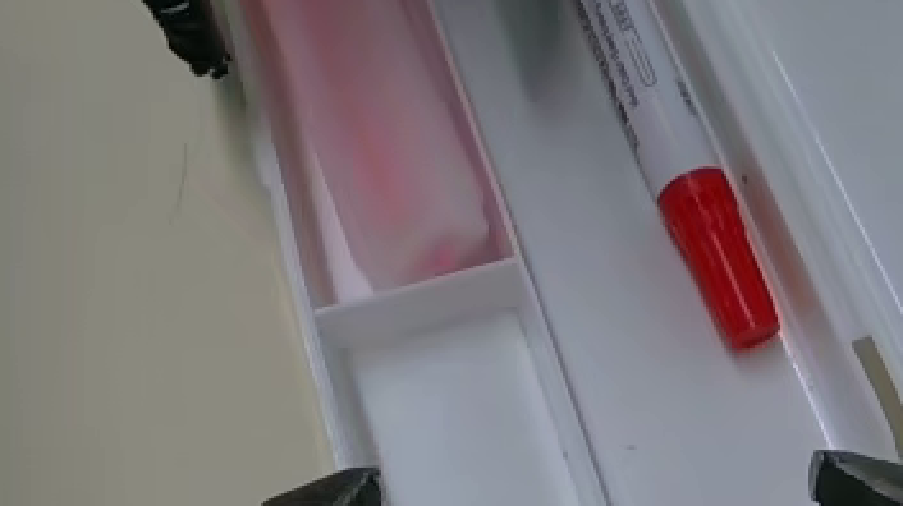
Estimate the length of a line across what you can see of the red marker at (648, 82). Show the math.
Physical size ≈ 1.4 cm
Endpoints: (611, 99), (679, 69)
Apparent size = √((679 - 611)² + (99 - 69)²) = 74 px
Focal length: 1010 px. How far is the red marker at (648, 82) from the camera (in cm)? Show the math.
Distance from the camera = focal length · physical size / apparent size = 1010 · 1.4 / 74 = 19.1 cm
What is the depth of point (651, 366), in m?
0.178
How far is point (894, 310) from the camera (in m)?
0.170
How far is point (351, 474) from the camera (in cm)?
10.8
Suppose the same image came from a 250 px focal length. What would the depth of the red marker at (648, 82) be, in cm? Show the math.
Distance from the camera = focal length · physical size / apparent size = 250 · 1.4 / 74 = 4.7 cm
